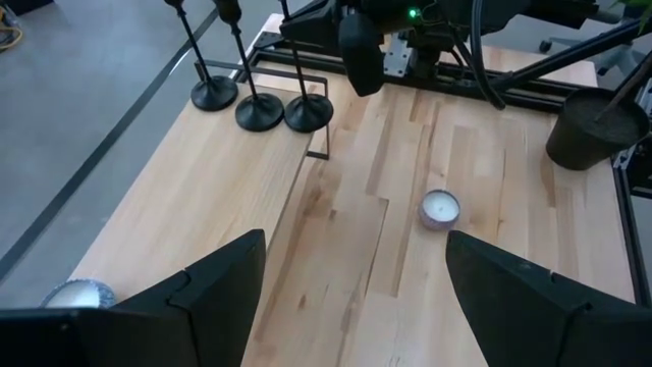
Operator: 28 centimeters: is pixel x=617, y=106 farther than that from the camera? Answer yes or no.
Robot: yes
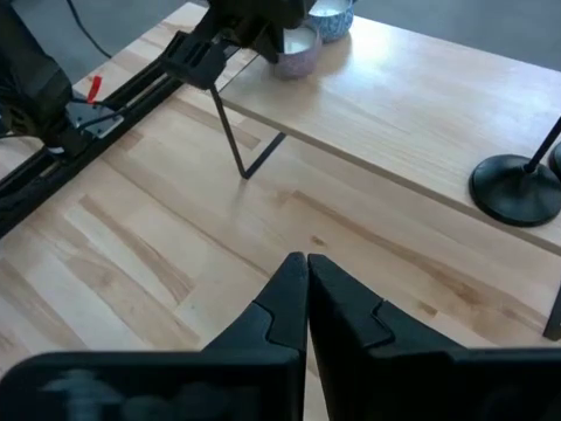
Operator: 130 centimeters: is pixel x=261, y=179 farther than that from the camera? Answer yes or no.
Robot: no
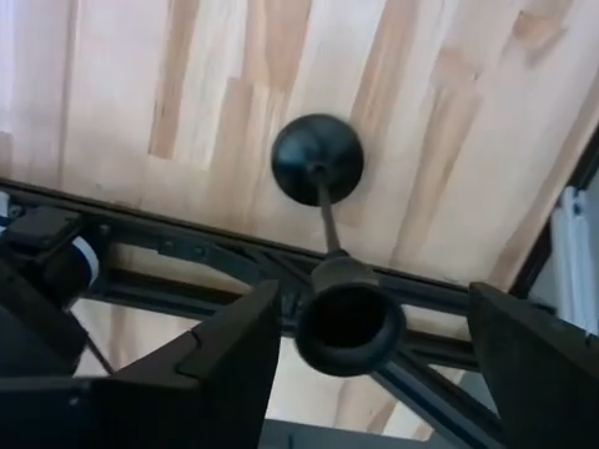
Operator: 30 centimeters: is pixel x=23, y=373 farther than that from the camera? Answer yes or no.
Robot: no
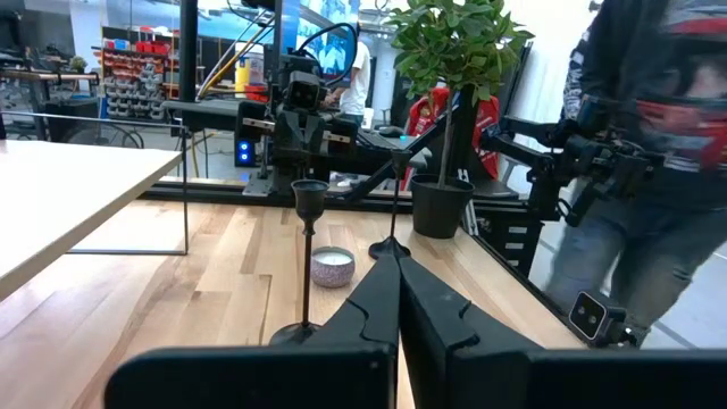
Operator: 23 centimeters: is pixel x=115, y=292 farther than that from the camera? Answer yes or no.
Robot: yes
